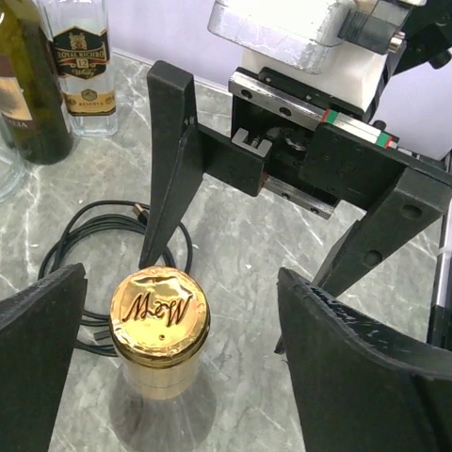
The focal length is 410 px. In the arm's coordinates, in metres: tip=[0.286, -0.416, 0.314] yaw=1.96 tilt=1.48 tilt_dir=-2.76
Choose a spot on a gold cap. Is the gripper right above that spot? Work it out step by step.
Gold cap: at (158, 310)
Where the gripper would land: (172, 413)
Offset right in the image ≈ -0.006 m
Offset up in the image ≈ -0.025 m (measured in the arm's xy plane; from this camera angle, the point appears above the landing spot)
Image right, in the arm's axes = (cos(yaw), sin(yaw)) = (cos(1.96), sin(1.96)) = (-0.379, 0.925)
Image up, in the arm's axes = (-sin(yaw), cos(yaw)) = (-0.925, -0.379)
Move = offset right × image right + offset up × image up = -0.006 × (-0.379, 0.925) + (-0.025) × (-0.925, -0.379) = (0.025, 0.004) m
Goal = tip + move = (0.286, -0.416) + (0.025, 0.004) = (0.311, -0.412) m
Distance to move = √(0.025² + 0.004²) = 0.025 m
Lined up (within 0.02 m)? 0.025 ≥ 0.02, so no
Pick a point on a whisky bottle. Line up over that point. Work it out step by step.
Whisky bottle: at (74, 18)
Where the gripper would land: (172, 413)
Offset right in the image ≈ -0.117 m
Offset up in the image ≈ 0.338 m
Image right, in the arm's axes = (cos(yaw), sin(yaw)) = (cos(1.96), sin(1.96)) = (-0.379, 0.925)
Image up, in the arm's axes = (-sin(yaw), cos(yaw)) = (-0.925, -0.379)
Move = offset right × image right + offset up × image up = -0.117 × (-0.379, 0.925) + 0.338 × (-0.925, -0.379) = (-0.268, -0.236) m
Goal = tip + move = (0.286, -0.416) + (-0.268, -0.236) = (0.018, -0.652) m
Distance to move = √((-0.268)² + (-0.236)²) = 0.357 m
Lined up to begin with (within 0.02 m)? 0.357 ≥ 0.02, so no
